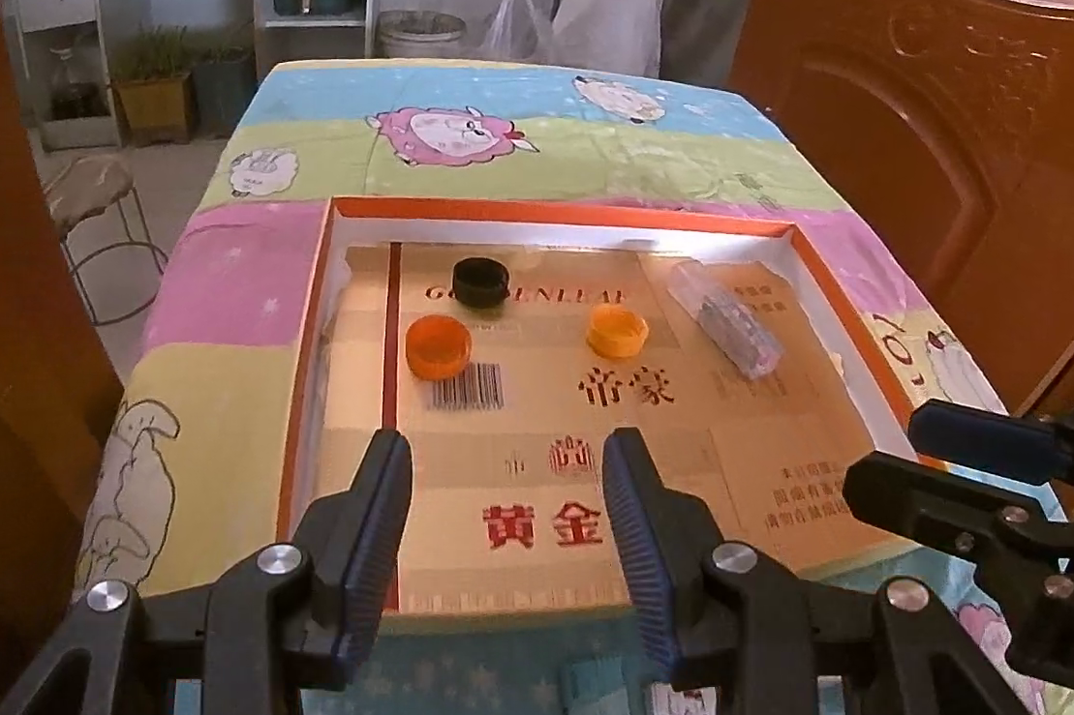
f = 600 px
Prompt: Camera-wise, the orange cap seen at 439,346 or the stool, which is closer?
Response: orange cap

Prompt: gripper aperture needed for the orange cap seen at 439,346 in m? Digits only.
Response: 0.030

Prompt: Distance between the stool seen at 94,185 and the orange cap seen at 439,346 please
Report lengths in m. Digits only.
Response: 1.110

